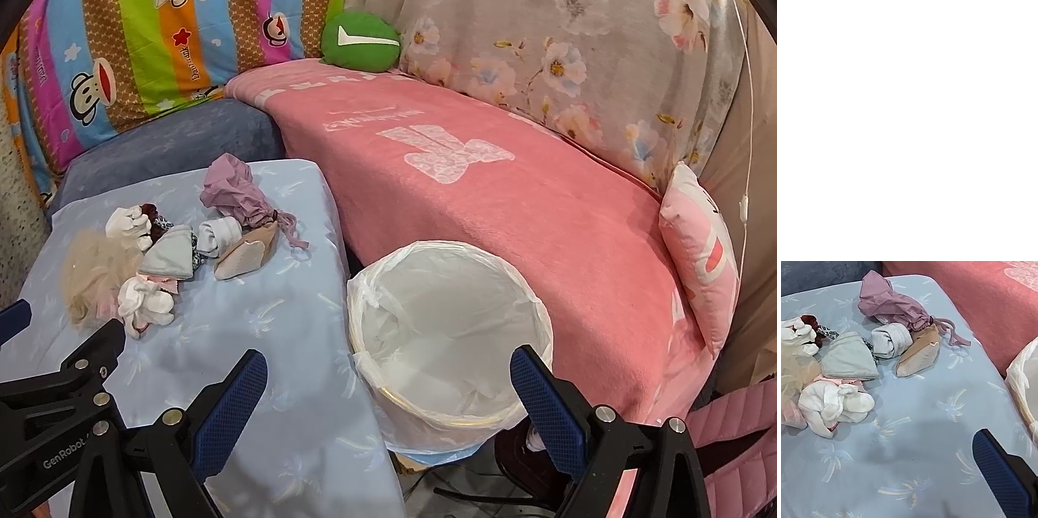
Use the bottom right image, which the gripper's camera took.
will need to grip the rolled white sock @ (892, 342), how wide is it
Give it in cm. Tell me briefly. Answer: The width of the rolled white sock @ (892, 342) is 6.2 cm.
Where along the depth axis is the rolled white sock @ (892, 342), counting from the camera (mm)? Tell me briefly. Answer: The camera sees the rolled white sock @ (892, 342) at a depth of 348 mm.
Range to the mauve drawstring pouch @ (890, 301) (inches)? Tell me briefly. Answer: From where the picture was taken, the mauve drawstring pouch @ (890, 301) is about 14.5 in away.
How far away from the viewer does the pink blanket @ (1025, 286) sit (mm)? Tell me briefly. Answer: The camera sees the pink blanket @ (1025, 286) at a depth of 423 mm.
